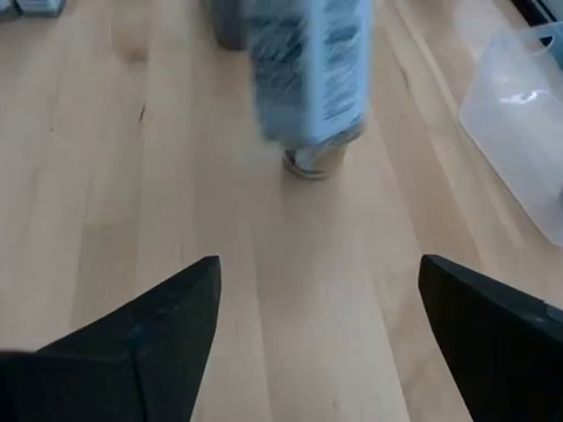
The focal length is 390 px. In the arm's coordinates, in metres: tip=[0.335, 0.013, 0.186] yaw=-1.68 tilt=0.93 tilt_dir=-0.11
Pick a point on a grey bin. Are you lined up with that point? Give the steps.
Grey bin: pixel (233, 40)
Spot straight below the gripper: (300, 386)
Gap right in the image: about -0.070 m
Gap up in the image: about 0.351 m
Image right, in the arm's axes = (cos(yaw), sin(yaw)) = (cos(-1.68), sin(-1.68)) = (-0.109, -0.994)
Image up, in the arm's axes = (-sin(yaw), cos(yaw)) = (0.994, -0.109)
Move = gap right * image right + gap up * image up = -0.070 * (-0.109, -0.994) + 0.351 * (0.994, -0.109) = (0.357, 0.031) m
New position = tip + move = (0.335, 0.013) + (0.357, 0.031) = (0.692, 0.044) m
Length of the move = sqrt(0.357^2 + 0.031^2) = 0.358 m
Lined up (within 0.02 m)? 0.358 >= 0.02, so no
